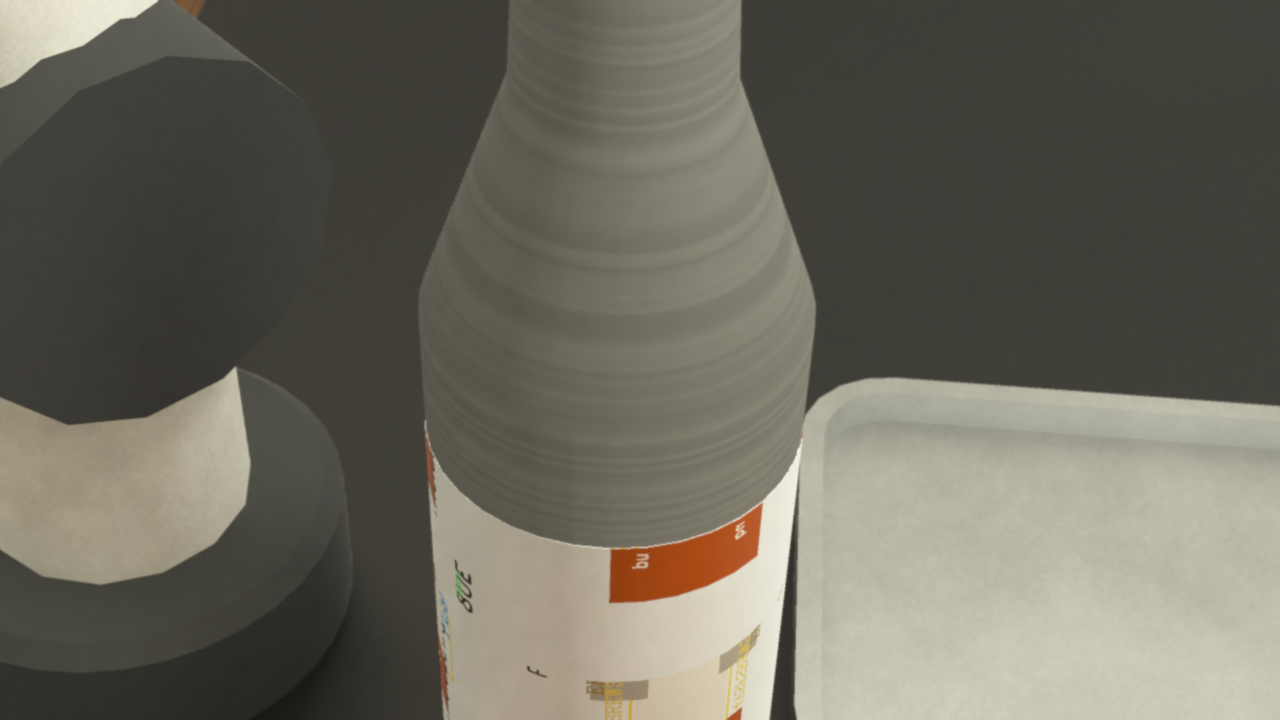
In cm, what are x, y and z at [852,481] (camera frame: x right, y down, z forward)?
(5.1, 2.9, 44.7)

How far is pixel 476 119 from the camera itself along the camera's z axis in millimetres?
563

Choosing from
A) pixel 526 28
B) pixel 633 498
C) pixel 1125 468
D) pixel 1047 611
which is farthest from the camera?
pixel 1125 468

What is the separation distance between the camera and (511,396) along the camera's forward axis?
0.862 ft

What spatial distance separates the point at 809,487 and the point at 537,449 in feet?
0.576

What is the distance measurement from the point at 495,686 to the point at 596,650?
24 mm

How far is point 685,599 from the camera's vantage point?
28.7 cm

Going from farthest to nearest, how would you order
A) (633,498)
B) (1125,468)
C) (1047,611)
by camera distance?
(1125,468) → (1047,611) → (633,498)

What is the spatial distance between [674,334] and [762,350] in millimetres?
16

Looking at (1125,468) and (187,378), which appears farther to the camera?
(1125,468)

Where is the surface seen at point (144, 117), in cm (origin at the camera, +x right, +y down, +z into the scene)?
(-7.9, -3.9, 30.0)

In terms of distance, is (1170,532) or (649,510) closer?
(649,510)

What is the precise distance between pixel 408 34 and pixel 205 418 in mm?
260

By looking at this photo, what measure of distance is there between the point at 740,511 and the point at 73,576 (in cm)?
15.9

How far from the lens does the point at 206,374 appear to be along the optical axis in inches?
13.38

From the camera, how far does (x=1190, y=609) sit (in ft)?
1.377

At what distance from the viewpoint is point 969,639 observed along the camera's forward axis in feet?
1.349

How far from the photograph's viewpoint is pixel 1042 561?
16.90 inches

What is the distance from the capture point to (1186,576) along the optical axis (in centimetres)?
42.7

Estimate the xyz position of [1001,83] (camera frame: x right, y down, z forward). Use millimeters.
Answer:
(113, -86, 586)

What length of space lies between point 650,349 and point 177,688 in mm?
162

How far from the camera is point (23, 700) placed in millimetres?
370
